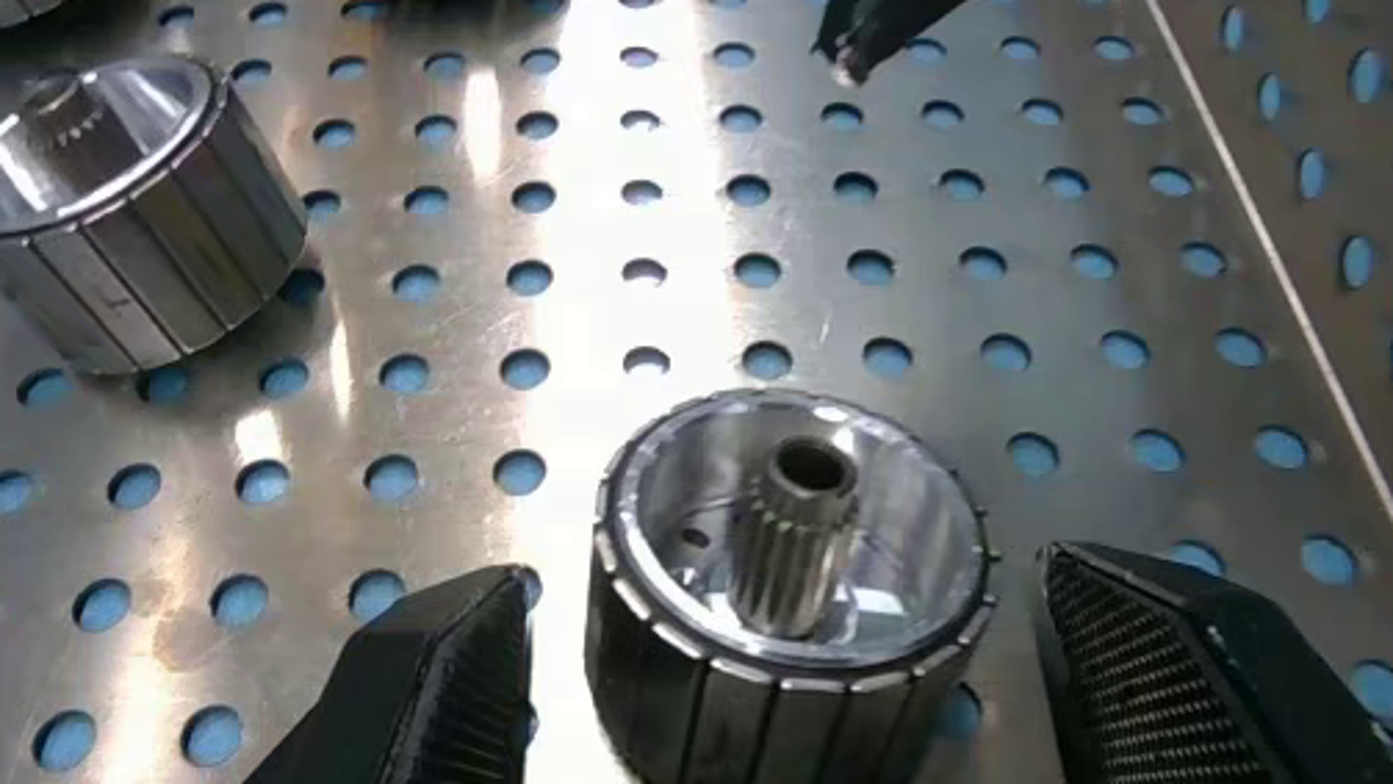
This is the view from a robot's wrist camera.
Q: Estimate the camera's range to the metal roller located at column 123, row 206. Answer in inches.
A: 5 in.
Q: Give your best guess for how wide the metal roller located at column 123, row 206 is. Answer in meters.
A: 0.04 m.
